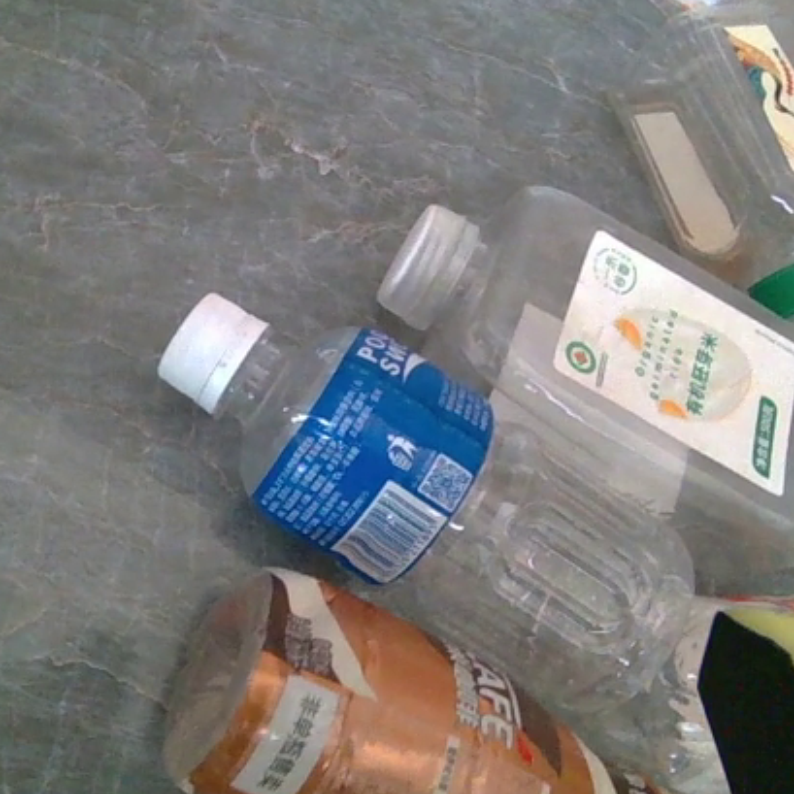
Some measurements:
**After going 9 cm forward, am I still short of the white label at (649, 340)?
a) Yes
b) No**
a

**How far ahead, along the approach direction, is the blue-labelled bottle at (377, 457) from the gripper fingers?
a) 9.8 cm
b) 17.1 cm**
a

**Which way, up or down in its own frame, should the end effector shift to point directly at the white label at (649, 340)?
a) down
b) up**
a

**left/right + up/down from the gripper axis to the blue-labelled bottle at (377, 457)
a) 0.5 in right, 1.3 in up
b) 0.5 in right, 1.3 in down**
b

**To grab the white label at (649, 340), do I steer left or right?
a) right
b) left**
a

